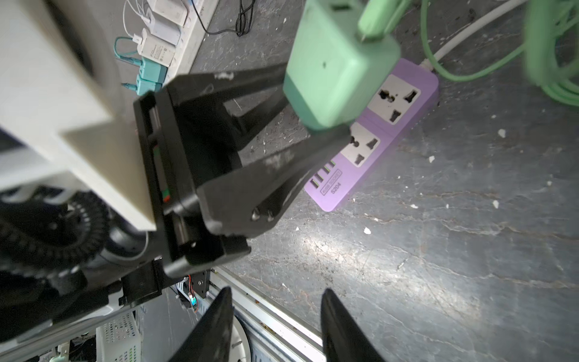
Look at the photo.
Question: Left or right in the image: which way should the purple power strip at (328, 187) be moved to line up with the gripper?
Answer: Left.

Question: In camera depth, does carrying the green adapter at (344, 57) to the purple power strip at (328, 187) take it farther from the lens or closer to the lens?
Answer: Farther.

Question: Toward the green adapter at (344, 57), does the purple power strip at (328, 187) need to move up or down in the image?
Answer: Up.

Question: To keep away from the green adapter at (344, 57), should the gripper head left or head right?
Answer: Left.

